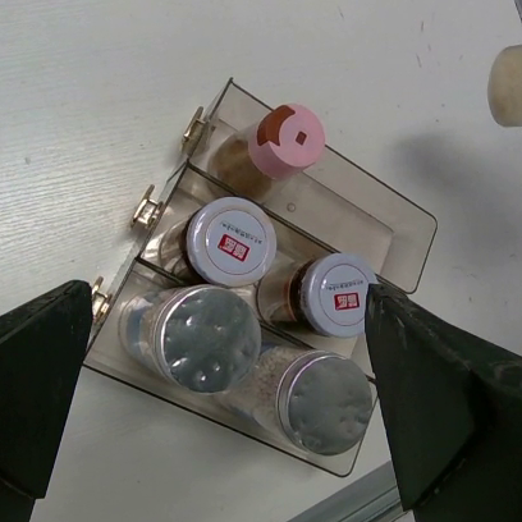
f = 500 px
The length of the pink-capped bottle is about 9 centimetres.
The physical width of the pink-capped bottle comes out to 4 centimetres.
